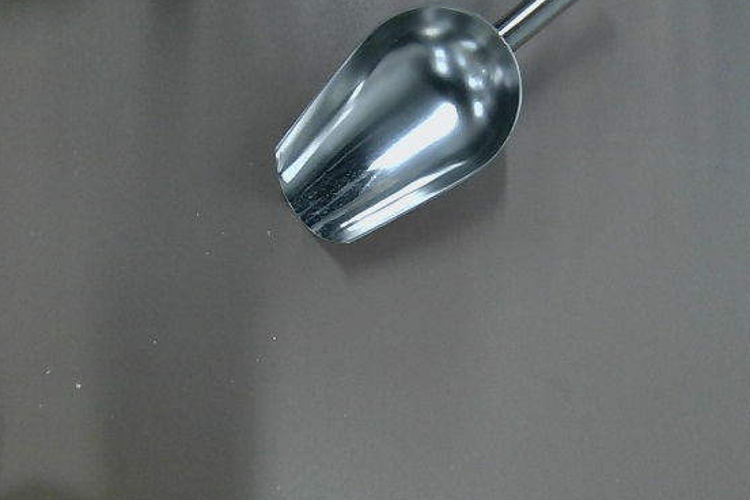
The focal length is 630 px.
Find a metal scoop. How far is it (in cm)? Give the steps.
Location: (421, 105)
Opposite edges: (390, 21), (508, 138)
Apparent size = sqrt((508 - 390)**2 + (138 - 21)**2) = 166 px
True size ~ 9.1 cm
Distance from the camera = focal length * true size / apparent size = 630 * 9.1 / 166 = 34.5 cm
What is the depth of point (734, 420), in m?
0.376
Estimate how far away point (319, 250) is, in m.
0.379
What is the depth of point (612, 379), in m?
0.377
